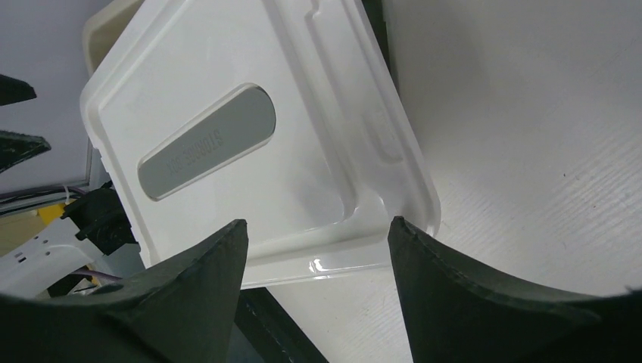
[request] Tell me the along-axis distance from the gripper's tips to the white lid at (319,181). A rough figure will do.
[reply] Still 3 centimetres.
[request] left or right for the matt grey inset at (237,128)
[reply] left
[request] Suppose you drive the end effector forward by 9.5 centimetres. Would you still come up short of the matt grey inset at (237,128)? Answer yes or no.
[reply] No
